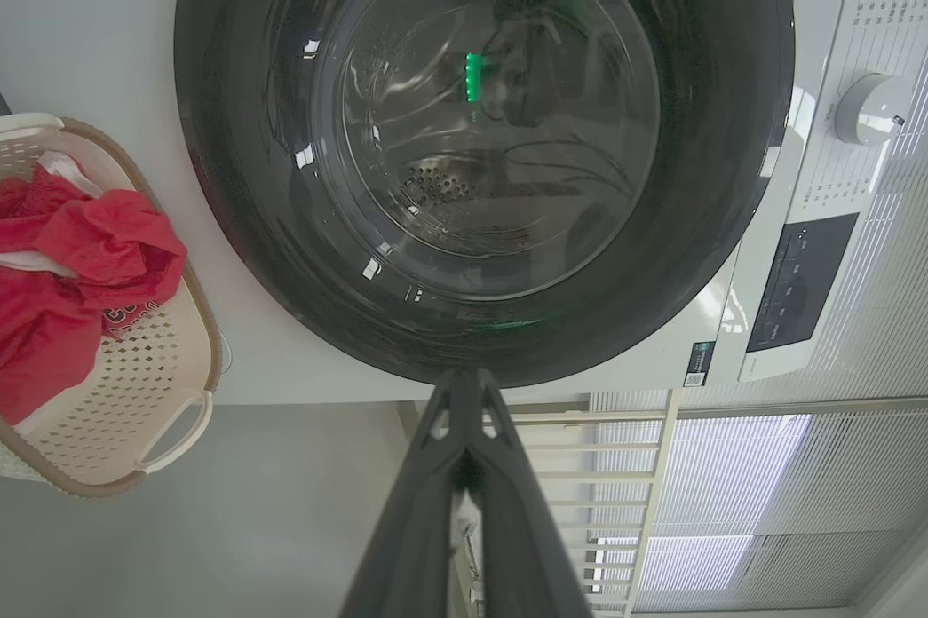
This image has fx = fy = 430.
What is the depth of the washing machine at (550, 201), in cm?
41.7
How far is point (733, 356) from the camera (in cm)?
51.4
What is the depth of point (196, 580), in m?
0.637
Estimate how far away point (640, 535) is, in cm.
209.5
